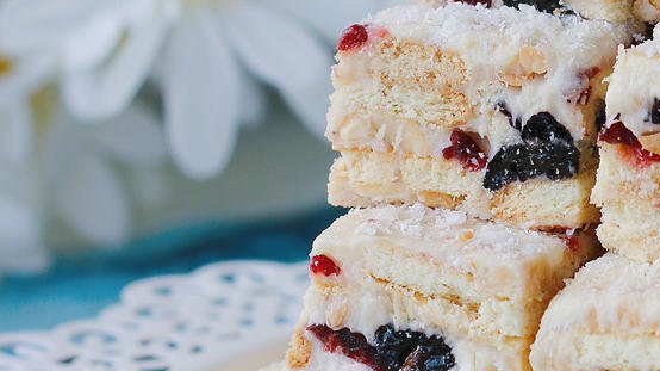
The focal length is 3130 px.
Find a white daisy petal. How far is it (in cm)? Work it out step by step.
Location: (199, 94)
Endpoints: (197, 6), (203, 179)
Size in the image = sqrt((203 - 197)^2 + (179 - 6)^2) = 173 px
True size ≈ 2.5 cm
Depth = focal length * true size / size in the image = 3130 * 2.5 / 173 = 45.2 cm
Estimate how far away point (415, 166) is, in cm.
36.6
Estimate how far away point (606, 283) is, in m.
0.351
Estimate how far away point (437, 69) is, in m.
0.361
